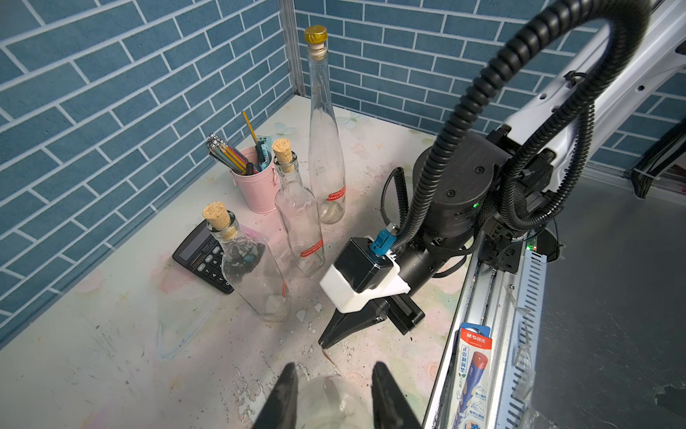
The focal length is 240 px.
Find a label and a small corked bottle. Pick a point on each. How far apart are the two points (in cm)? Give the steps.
Label: at (318, 246), depth ≈ 43.8 cm
Small corked bottle: at (294, 201), depth ≈ 35.0 cm
Gap across the image ≈ 7.3 cm
Depth gap = 43.8 - 35.0 = 8.8 cm
Distance = √(gap across the image² + depth gap²) = √(7.3² + 8.8²) = 11.4 cm
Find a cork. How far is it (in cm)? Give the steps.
Location: (282, 145)
Edges: (280, 138), (285, 172)
Apparent size = √((285 - 280)² + (172 - 138)²) = 34 px
Actual size ≈ 4.1 cm
Depth = focal length · actual size / apparent size = 240 · 4.1 / 34 = 28.9 cm
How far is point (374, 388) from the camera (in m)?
0.086
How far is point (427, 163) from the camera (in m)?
0.108
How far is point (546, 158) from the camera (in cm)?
21.4
